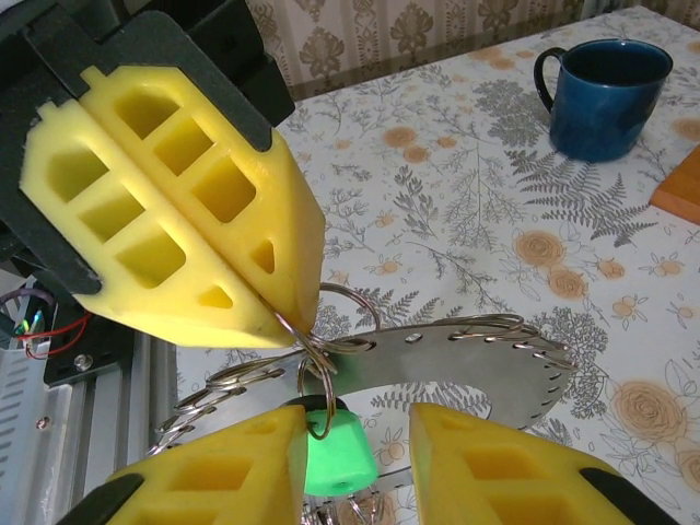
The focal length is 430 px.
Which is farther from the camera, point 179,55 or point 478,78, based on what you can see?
point 478,78

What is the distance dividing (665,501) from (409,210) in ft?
0.94

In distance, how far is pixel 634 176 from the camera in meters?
0.41

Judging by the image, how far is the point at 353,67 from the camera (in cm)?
65.7

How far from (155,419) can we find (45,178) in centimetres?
28.7

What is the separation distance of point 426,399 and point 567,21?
70.9 cm

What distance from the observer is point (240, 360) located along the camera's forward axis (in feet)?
1.12

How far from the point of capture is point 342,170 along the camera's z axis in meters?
0.48

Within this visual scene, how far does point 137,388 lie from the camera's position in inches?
13.31

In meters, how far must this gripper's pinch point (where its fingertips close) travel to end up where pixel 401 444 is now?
0.21

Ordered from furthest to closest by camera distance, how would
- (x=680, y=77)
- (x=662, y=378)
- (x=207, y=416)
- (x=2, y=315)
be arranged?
(x=680, y=77), (x=2, y=315), (x=662, y=378), (x=207, y=416)

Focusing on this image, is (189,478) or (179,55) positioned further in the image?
(179,55)

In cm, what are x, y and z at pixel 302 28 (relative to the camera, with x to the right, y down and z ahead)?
(-7.1, -32.7, 59.6)

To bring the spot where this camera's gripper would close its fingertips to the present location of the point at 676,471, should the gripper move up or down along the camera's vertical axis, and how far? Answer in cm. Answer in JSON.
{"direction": "down", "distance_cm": 8.9}

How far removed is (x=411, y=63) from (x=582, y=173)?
1.220 ft

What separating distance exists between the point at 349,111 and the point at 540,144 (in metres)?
0.24

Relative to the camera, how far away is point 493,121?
0.49 metres

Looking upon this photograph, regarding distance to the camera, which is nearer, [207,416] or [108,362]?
[207,416]

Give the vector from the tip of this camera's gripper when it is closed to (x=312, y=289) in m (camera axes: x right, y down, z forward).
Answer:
(-0.010, -0.030, 0.001)

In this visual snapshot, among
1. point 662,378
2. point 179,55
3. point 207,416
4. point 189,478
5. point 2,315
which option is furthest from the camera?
point 2,315

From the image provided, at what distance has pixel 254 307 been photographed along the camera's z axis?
0.266 ft

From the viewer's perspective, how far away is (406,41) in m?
0.65

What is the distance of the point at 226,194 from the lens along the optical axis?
8.8cm

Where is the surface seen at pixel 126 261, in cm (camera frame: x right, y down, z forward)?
(-4.4, 0.0, 8.3)

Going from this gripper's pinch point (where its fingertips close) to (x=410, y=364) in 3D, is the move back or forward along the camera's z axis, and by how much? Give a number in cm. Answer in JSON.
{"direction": "forward", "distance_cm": 2.4}

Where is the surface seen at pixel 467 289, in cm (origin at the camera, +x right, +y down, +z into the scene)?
(9.4, 2.2, 35.3)

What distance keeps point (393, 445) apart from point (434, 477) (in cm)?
23.3
